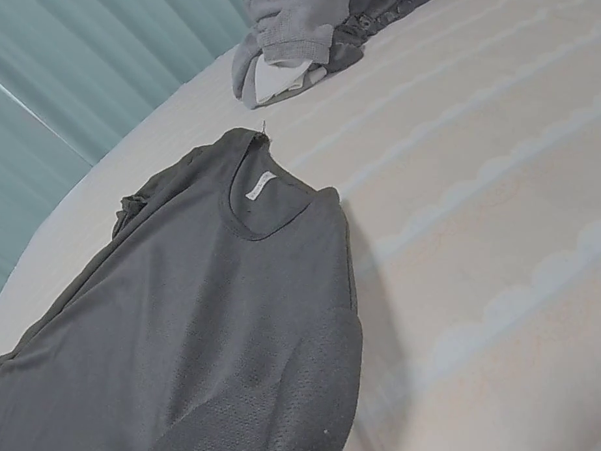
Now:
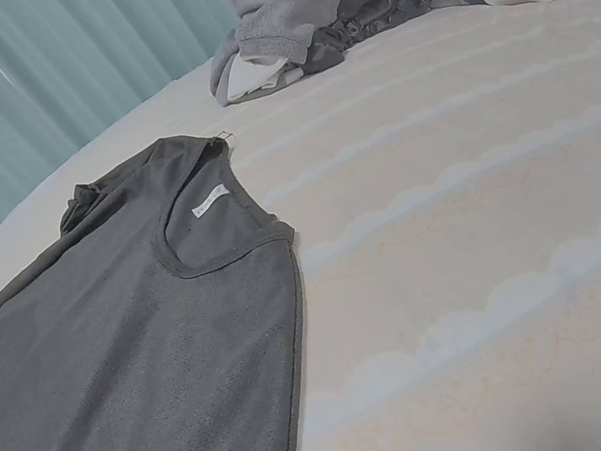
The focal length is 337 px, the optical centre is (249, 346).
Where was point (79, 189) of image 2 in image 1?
[125, 201]
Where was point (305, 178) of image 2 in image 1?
[358, 178]
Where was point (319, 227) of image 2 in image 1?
[382, 222]
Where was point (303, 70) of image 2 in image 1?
[326, 69]
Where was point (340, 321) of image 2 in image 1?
[417, 301]
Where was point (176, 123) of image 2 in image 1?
[204, 129]
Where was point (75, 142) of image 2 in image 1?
[92, 155]
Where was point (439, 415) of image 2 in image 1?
[507, 366]
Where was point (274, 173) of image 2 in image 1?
[326, 174]
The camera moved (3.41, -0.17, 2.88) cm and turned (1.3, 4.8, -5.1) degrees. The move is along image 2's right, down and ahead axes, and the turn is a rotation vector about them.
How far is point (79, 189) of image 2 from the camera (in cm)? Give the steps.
Same point in image 1: (125, 201)
Lens distortion: too large to triangulate
Depth ≈ 37.5 cm
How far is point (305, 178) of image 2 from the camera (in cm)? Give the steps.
Same point in image 1: (358, 178)
Lens distortion: too large to triangulate
Depth ≈ 20.2 cm
